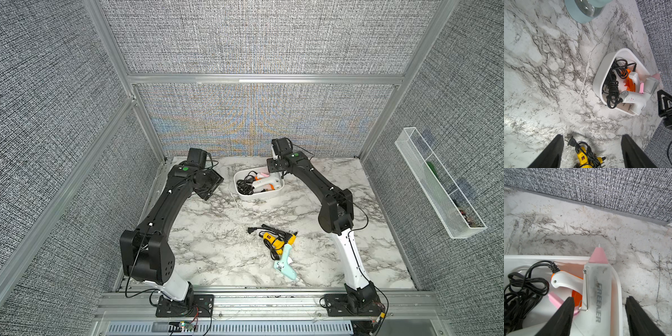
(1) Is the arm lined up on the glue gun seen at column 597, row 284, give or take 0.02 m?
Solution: yes
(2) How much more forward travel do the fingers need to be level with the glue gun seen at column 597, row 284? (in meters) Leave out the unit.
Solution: 0.029
